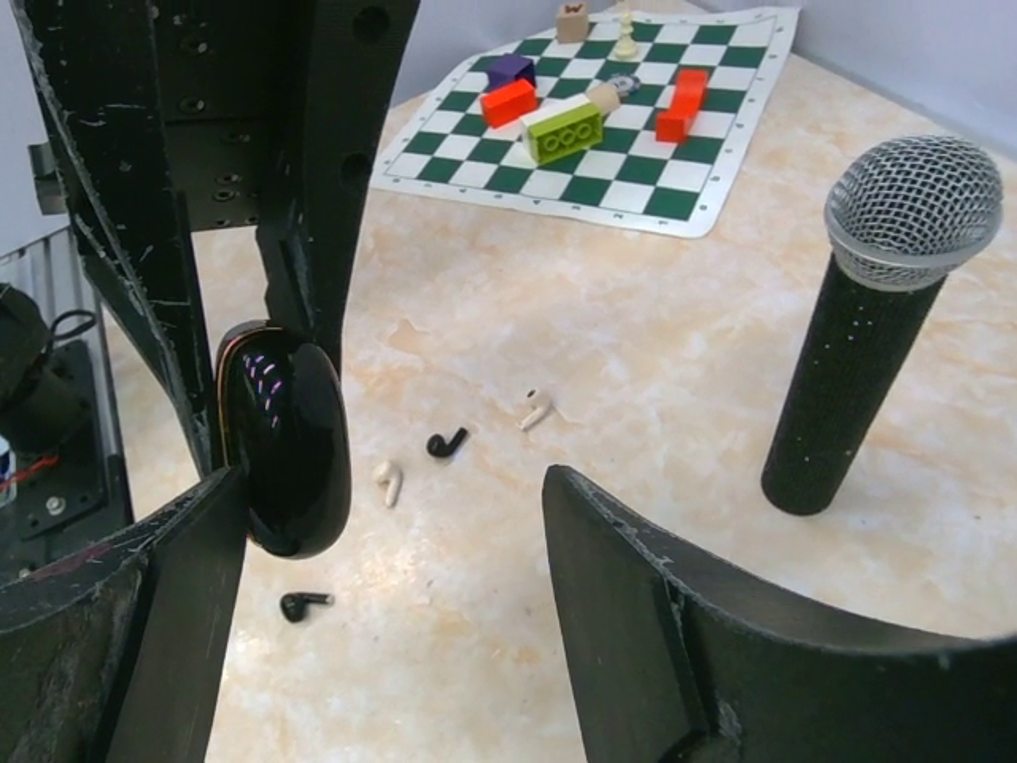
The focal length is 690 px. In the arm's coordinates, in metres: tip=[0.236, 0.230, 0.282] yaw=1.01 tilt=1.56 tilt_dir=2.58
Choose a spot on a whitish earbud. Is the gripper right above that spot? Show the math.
Whitish earbud: at (388, 472)
Going straight down, the gripper lands at: (515, 755)
Gap right in the picture ≈ -0.069 m
Gap up in the picture ≈ 0.175 m
Picture right, in the arm's axes = (cos(yaw), sin(yaw)) = (cos(1.01), sin(1.01)) = (0.532, 0.847)
Picture up, in the arm's axes = (-sin(yaw), cos(yaw)) = (-0.847, 0.532)
Move = gap right × picture right + gap up × picture up = -0.069 × (0.532, 0.847) + 0.175 × (-0.847, 0.532) = (-0.185, 0.035) m
New position = tip + move = (0.236, 0.230) + (-0.185, 0.035) = (0.051, 0.265) m
Distance to move = √((-0.185)² + 0.035²) = 0.188 m
Lined up (within 0.02 m)? 0.188 ≥ 0.02, so no
